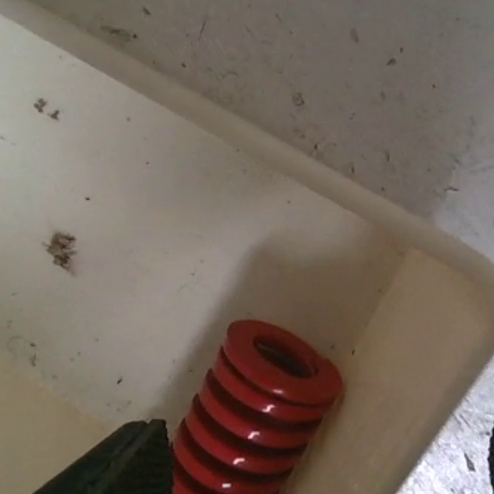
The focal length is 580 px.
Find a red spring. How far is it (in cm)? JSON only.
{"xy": [261, 405], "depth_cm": 12.6}
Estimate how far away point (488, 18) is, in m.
0.13
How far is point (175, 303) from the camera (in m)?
0.15
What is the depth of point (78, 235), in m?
0.15
